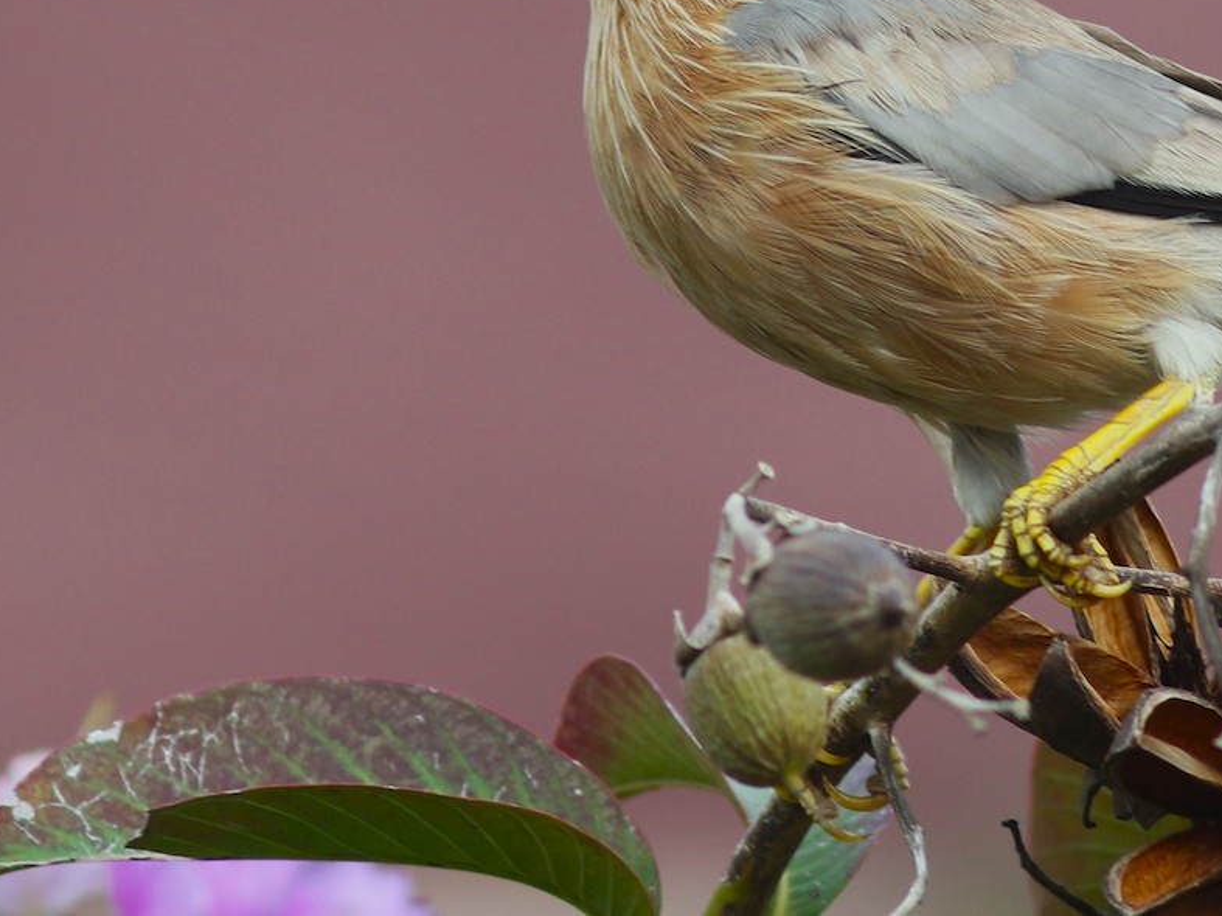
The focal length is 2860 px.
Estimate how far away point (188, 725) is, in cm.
46.2
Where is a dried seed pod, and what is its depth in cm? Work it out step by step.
Pixel: (831, 606)
Edges: (747, 601), (915, 609)
Size in pixels = sqrt((915 - 747)^2 + (609 - 601)^2) = 168 px
Real size: about 2.4 cm
Distance from the camera = focal length * real size / size in pixels = 2860 * 2.4 / 168 = 40.9 cm
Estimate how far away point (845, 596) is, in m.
0.407
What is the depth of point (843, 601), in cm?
40.7
